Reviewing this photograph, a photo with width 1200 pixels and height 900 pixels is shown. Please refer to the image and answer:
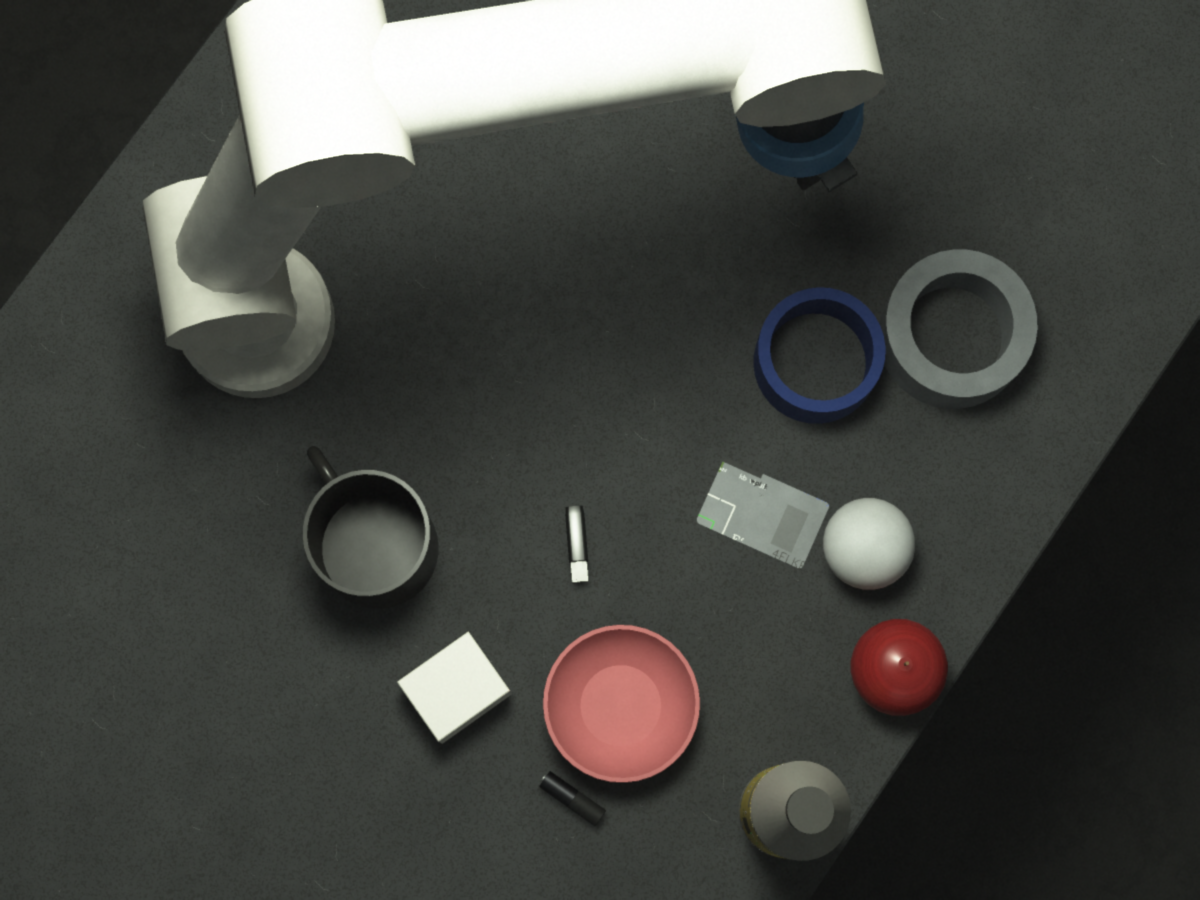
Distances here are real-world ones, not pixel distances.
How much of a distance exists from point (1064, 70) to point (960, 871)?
0.95 meters

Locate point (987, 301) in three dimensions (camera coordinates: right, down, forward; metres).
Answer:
(0.293, -0.112, 1.678)

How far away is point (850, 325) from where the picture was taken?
1.67 m

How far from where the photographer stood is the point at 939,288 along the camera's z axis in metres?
1.68

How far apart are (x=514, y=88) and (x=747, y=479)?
1.708ft

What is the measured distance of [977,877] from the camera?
91.11 inches

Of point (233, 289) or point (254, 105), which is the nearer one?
point (254, 105)

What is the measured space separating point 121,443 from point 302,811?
30.6 centimetres

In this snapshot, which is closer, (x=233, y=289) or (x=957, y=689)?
(x=233, y=289)

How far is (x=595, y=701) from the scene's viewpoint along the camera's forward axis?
162.7 cm

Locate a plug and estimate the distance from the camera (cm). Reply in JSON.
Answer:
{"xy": [577, 543], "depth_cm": 163.5}

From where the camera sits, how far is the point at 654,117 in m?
1.71

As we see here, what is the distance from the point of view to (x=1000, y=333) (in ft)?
5.51

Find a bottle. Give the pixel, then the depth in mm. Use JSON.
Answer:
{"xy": [795, 811], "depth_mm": 1425}

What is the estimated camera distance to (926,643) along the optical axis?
1.58 m

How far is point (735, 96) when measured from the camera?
126.5cm

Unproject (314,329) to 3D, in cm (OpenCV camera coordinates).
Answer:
(-21.1, -8.9, 164.0)

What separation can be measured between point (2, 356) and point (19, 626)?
20.4cm

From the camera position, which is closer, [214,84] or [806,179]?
[806,179]
